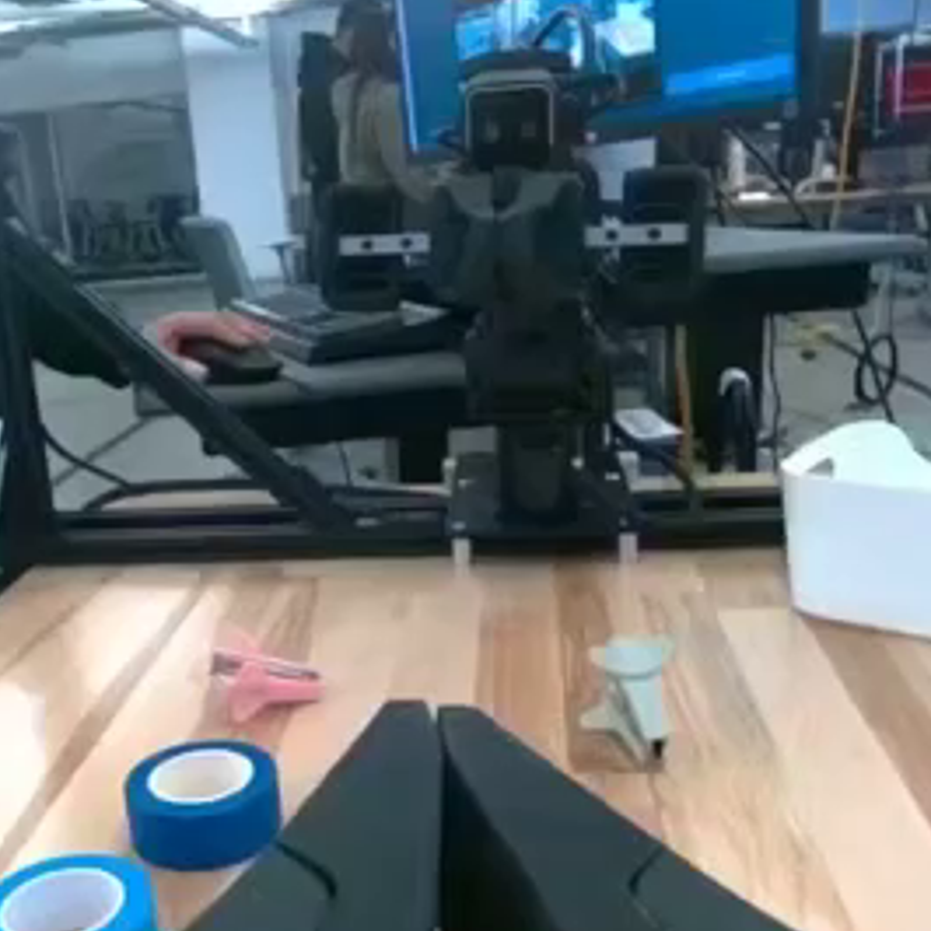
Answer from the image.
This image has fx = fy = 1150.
With the gripper opened to 3 inches, will the blue tape roll at column 204, row 789 fit between the fingers? Reply YES or NO.
YES

What is the depth value of the blue tape roll at column 204, row 789, in inches? Reply in plain English.
The distance between the lens and the blue tape roll at column 204, row 789 is 18.4 inches.

